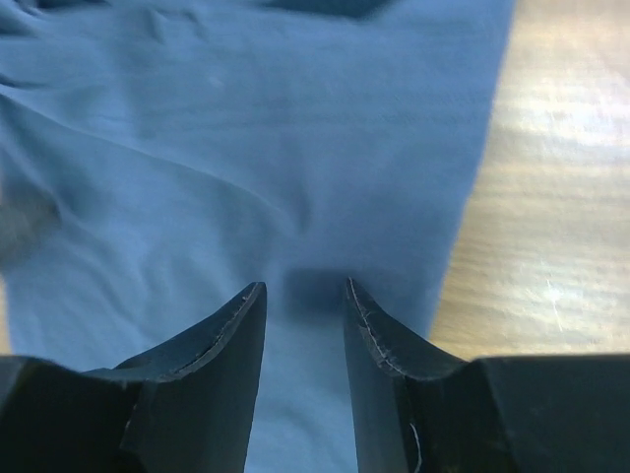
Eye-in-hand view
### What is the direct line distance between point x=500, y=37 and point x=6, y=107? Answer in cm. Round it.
23

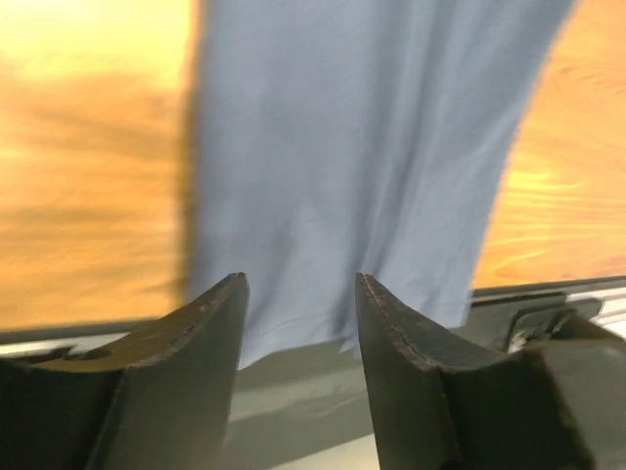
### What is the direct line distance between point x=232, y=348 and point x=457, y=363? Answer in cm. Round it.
8

